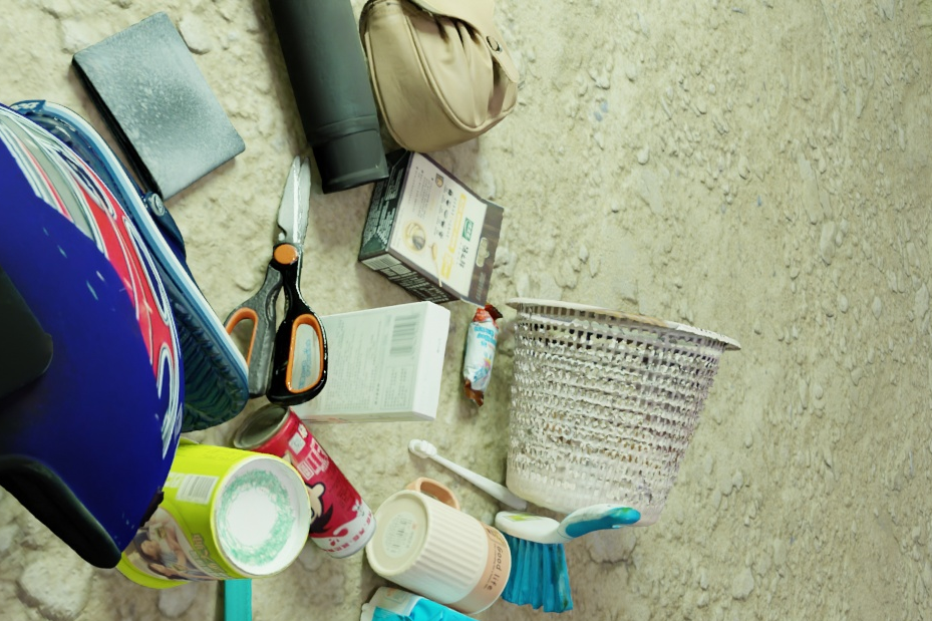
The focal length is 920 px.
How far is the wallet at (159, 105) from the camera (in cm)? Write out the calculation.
Edges: (115, 33), (201, 178)
Physical size: about 12.7 cm
Apparent size = sqrt((201 - 115)^2 + (178 - 33)^2) = 169 px
Depth = focal length * physical size / apparent size = 920 * 12.7 / 169 = 69.1 cm
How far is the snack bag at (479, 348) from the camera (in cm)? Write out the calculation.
Edges: (489, 304), (471, 400)
Physical size: about 9.7 cm
Apparent size = sqrt((489 - 471)^2 + (400 - 304)^2) = 98 px
Depth = focal length * physical size / apparent size = 920 * 9.7 / 98 = 91.1 cm
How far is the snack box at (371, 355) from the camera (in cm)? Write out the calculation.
Edges: (293, 407), (437, 407)
Physical size: about 11.1 cm
Apparent size = 437 - 293 = 144 px
Depth = focal length * physical size / apparent size = 920 * 11.1 / 144 = 70.9 cm
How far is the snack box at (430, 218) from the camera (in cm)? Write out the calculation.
Edges: (446, 169), (415, 296)
Physical size: about 12.2 cm
Apparent size = sqrt((446 - 415)^2 + (296 - 169)^2) = 131 px
Depth = focal length * physical size / apparent size = 920 * 12.2 / 131 = 85.7 cm
